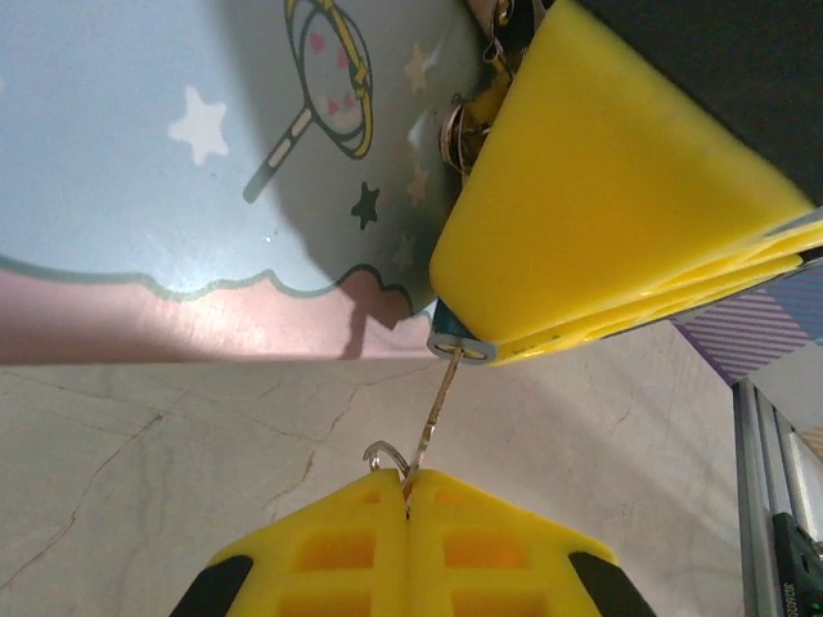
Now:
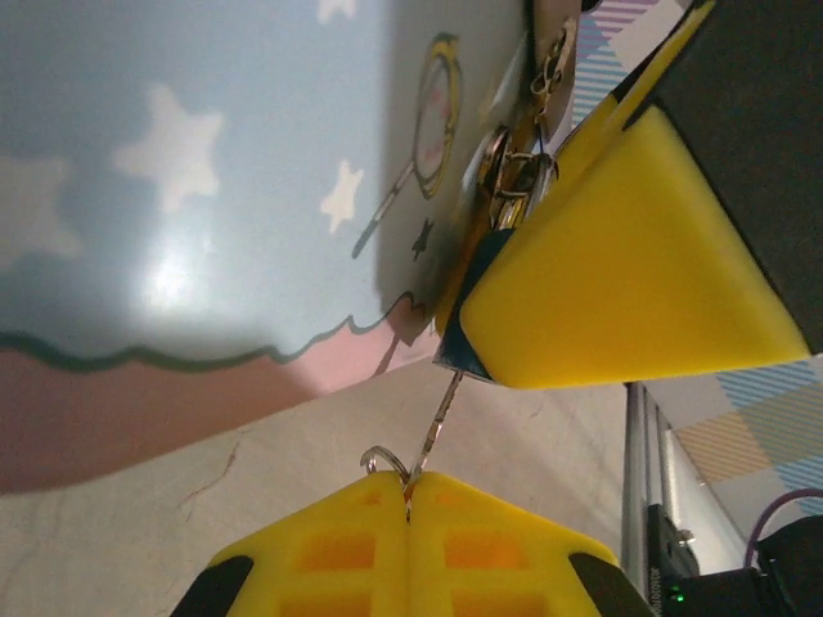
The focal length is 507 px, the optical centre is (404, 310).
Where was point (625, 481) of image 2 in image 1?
[740, 488]
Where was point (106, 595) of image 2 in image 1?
hidden
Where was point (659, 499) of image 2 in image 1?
[786, 508]
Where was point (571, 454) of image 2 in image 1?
[669, 459]
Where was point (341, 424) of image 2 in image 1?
[410, 431]
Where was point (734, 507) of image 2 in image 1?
out of view
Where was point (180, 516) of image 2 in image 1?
[259, 515]
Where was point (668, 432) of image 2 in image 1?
[791, 435]
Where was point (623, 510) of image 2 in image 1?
[740, 520]
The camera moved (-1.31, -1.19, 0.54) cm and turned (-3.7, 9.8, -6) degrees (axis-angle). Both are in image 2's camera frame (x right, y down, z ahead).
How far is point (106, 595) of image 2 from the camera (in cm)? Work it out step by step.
Match in image 1: hidden, so can't triangulate
Depth ≈ 12.5 cm
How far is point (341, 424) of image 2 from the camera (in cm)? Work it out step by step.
Match in image 1: (410, 431)
Lens distortion: small
Corrected for the turn = (410, 431) rotated by (3.7, -9.8, 6) degrees = (312, 394)
Disparity in y = 394 - 424 = -30 px
Pixels from centre = 394 - 310 = 84 px
Depth = (focal length * move down - pixels from centre * move ahead) / disparity = (507 * (-1.19) - 84 * 0.54) / (-30) = (-603.33 - 45.36) / (-30) = -648.69 / (-30) = 21.6 cm
